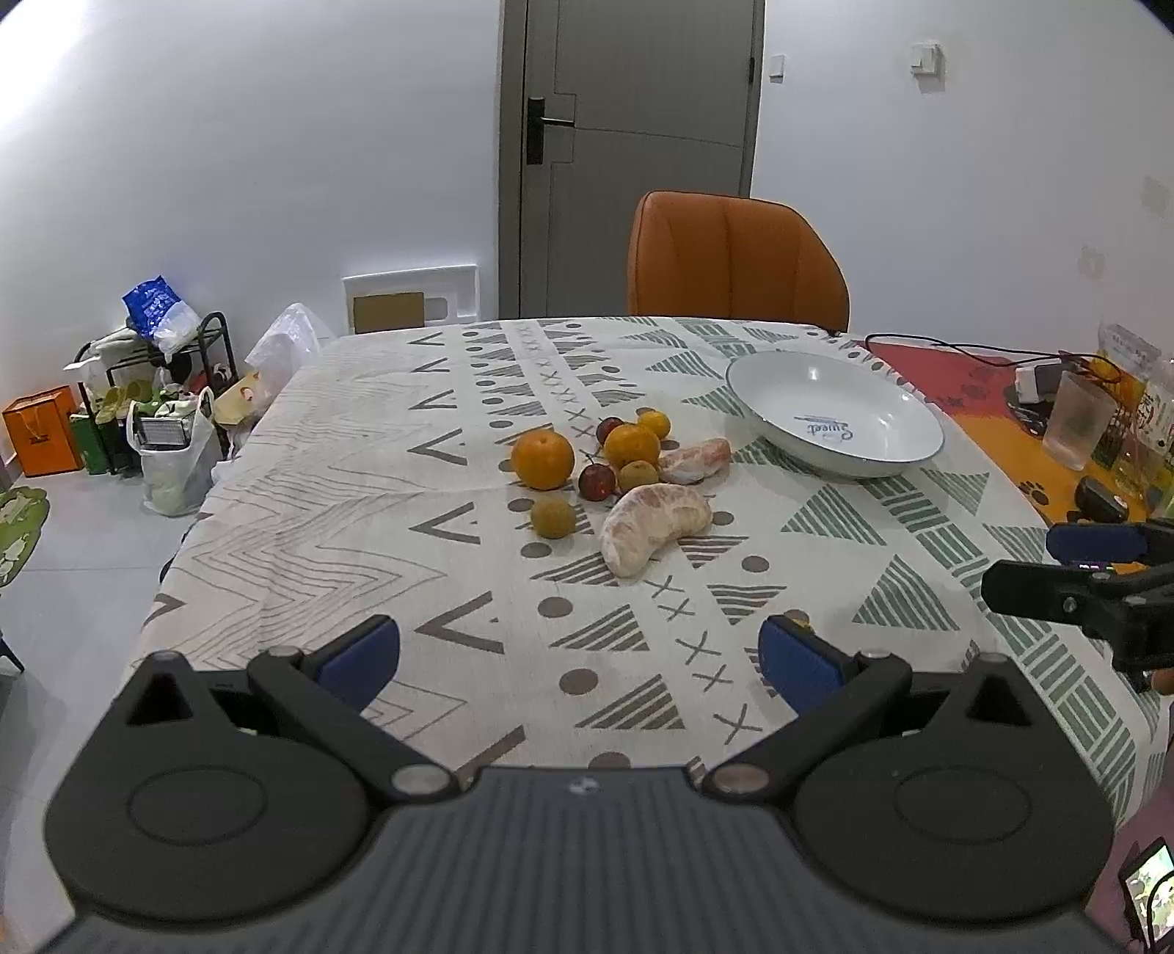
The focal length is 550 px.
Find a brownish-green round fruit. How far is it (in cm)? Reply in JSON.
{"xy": [552, 518], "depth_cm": 32.8}
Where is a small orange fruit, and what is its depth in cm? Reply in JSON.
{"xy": [544, 455], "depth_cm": 35.8}
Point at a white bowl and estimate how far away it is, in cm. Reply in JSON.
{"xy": [821, 409], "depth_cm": 49.1}
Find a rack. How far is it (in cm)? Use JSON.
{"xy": [213, 329], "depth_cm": 152.6}
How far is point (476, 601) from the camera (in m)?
0.286
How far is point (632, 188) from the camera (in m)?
1.652
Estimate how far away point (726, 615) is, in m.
0.284
